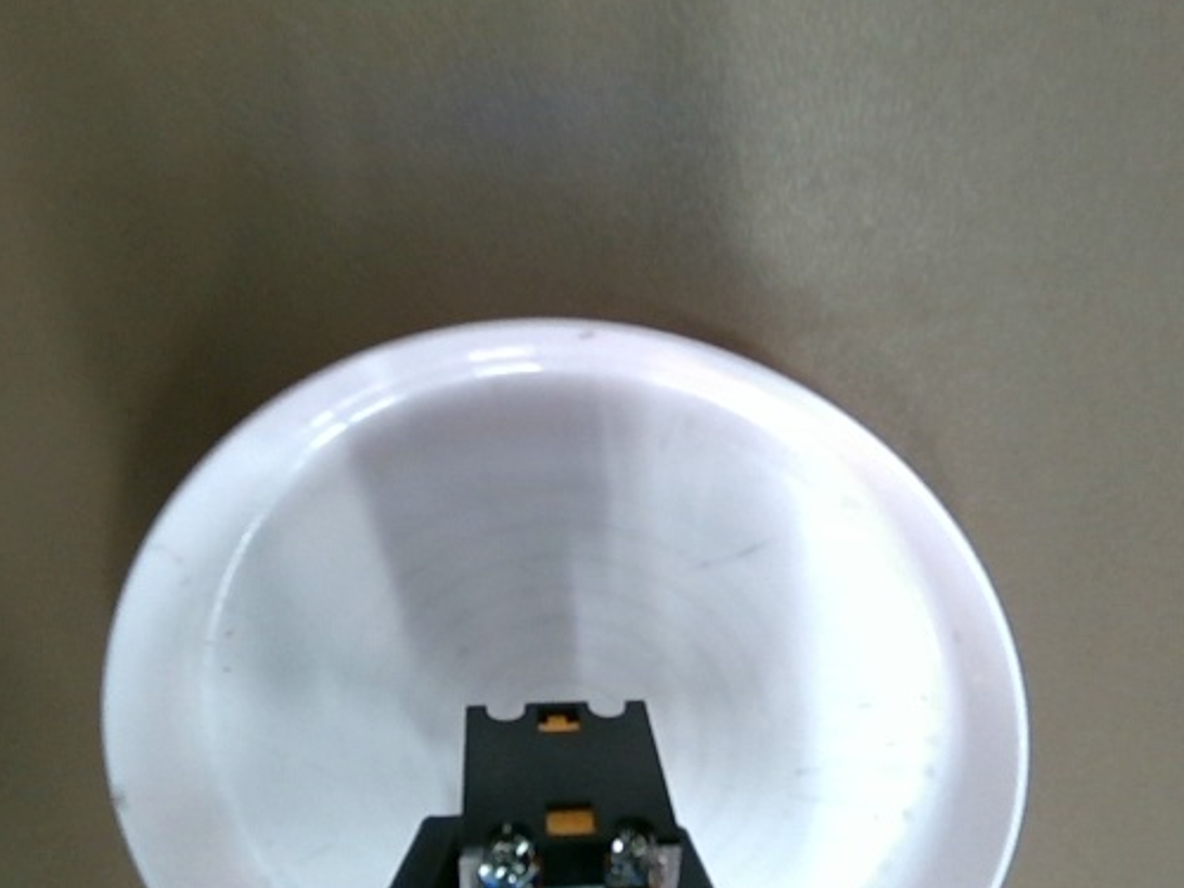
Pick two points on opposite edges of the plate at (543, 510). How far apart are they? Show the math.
True size ≈ 17.6 cm
Edges: (110, 644), (1012, 647)
Size in pixels = √((1012 − 110)² + (647 − 644)²) = 902 px
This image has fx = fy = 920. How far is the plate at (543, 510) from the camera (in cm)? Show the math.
Distance from the camera = focal length × true size ÷ size in pixels = 920 × 17.6 ÷ 902 = 18.0 cm
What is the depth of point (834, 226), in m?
0.171
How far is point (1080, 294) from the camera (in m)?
0.173
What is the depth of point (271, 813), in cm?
20.8
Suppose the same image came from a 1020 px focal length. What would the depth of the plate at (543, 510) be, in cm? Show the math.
Distance from the camera = focal length × true size ÷ size in pixels = 1020 × 17.6 ÷ 902 = 19.9 cm
